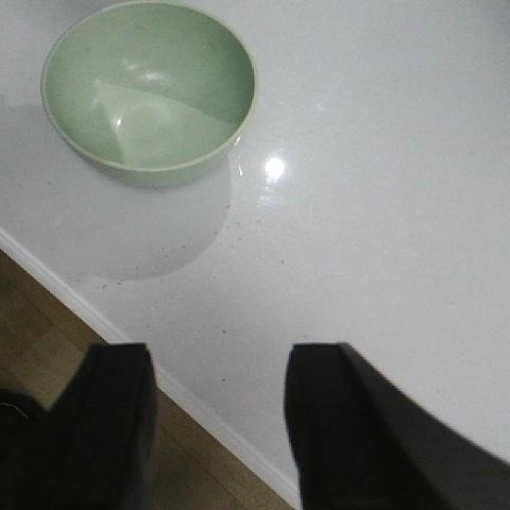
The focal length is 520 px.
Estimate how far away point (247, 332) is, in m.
0.325
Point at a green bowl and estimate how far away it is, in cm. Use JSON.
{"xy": [149, 94], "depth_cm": 37.6}
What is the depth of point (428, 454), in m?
0.073
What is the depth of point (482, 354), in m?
0.327
